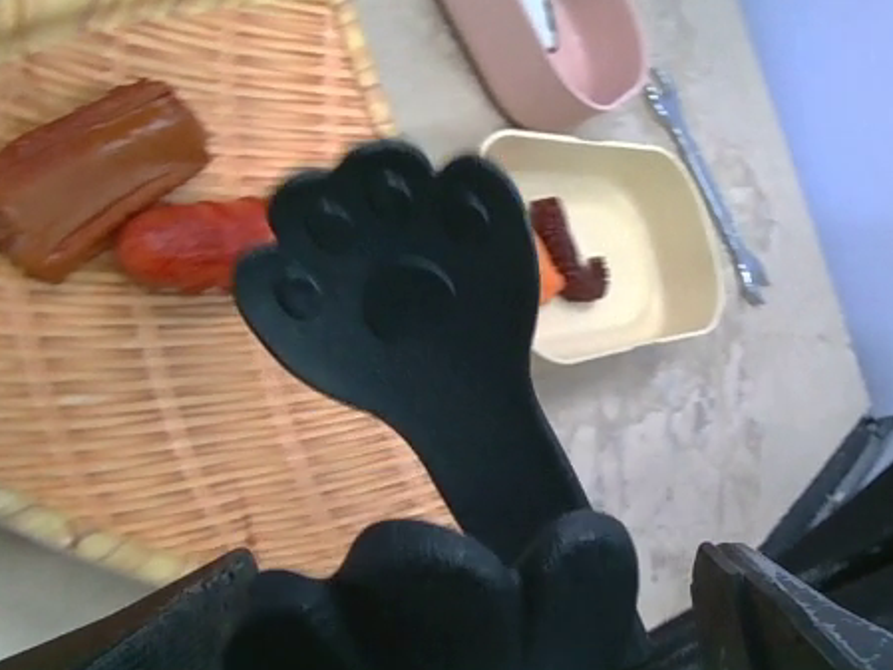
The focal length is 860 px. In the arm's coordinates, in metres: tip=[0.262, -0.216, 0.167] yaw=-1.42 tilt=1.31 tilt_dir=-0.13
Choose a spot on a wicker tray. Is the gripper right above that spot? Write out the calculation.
Wicker tray: pixel (86, 400)
Where the gripper would land: (123, 624)
Gap right in the image ≈ -0.027 m
Gap up in the image ≈ 0.059 m
Image right, in the arm's axes = (cos(yaw), sin(yaw)) = (cos(-1.42), sin(-1.42)) = (0.150, -0.989)
Image up, in the arm's axes = (-sin(yaw), cos(yaw)) = (0.989, 0.150)
Move = gap right · image right + gap up · image up = -0.027 · (0.150, -0.989) + 0.059 · (0.989, 0.150) = (0.054, 0.036) m
New position = tip + move = (0.262, -0.216) + (0.054, 0.036) = (0.316, -0.180) m
Length of the move = √(0.054² + 0.036²) = 0.065 m
Lined up (within 0.02 m)? 0.065 ≥ 0.02, so no
